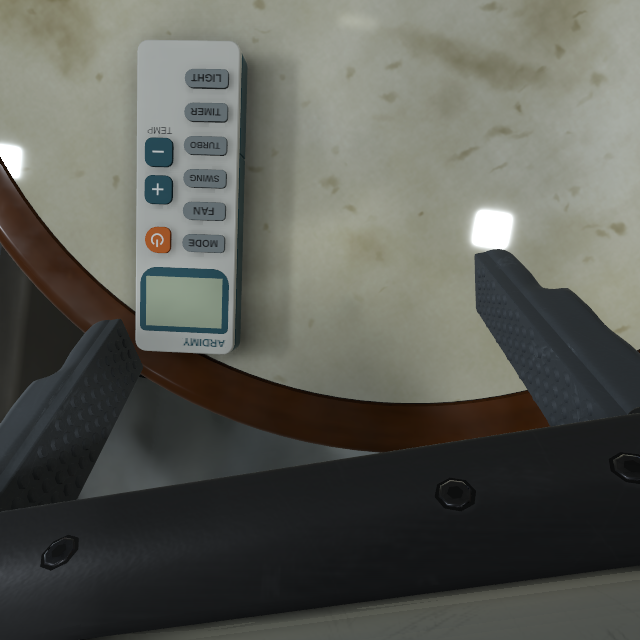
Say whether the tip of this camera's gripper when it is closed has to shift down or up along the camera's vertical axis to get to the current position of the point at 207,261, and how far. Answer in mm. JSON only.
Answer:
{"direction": "up", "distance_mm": 29}

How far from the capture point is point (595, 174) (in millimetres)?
260

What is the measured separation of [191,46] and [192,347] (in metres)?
0.158

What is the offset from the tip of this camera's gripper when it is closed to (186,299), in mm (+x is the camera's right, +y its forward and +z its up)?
(-66, 107, 9)

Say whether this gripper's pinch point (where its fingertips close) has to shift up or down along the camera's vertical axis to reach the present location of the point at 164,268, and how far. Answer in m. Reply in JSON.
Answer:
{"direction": "up", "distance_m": 0.026}

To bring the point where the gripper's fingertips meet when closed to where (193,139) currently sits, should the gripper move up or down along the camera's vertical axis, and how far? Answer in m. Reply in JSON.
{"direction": "up", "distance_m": 0.093}

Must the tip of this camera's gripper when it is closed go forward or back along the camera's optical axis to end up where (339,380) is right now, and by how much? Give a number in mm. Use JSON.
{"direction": "forward", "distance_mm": 125}

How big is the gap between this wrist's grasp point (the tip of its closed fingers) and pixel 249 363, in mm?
135

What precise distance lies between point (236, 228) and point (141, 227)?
0.052 metres

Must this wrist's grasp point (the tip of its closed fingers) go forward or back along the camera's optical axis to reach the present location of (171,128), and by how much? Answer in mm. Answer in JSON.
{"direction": "forward", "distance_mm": 100}

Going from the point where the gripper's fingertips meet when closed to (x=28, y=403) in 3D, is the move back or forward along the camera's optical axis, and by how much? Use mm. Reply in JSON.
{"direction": "back", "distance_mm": 36}

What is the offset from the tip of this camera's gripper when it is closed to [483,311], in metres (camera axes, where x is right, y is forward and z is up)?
(0.055, -0.010, 0.000)

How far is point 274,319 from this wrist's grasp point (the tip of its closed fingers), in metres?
0.126

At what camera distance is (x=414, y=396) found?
0.276 meters

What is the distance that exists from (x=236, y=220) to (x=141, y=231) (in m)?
0.052

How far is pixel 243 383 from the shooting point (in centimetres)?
28.1

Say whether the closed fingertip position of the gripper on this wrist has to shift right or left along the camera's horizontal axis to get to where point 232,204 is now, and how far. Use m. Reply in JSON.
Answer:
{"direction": "left", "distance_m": 0.040}

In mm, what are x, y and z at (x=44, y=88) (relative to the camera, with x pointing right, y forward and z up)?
(-158, 274, 133)

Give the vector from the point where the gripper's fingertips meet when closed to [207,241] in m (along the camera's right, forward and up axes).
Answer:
(-0.053, 0.102, 0.040)

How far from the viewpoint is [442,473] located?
0.060 meters
